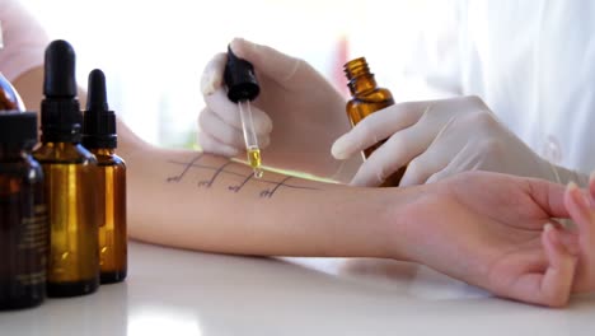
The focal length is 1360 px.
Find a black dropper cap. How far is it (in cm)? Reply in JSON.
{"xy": [60, 96], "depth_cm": 62.0}
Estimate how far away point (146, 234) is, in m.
0.789
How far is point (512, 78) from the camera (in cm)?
93.5
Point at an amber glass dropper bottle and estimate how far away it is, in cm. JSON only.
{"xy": [68, 182], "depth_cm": 62.1}
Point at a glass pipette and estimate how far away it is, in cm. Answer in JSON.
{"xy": [251, 138], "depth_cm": 83.1}
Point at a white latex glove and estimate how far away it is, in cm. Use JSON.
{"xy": [441, 145], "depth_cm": 78.4}
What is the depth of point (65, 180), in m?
0.621
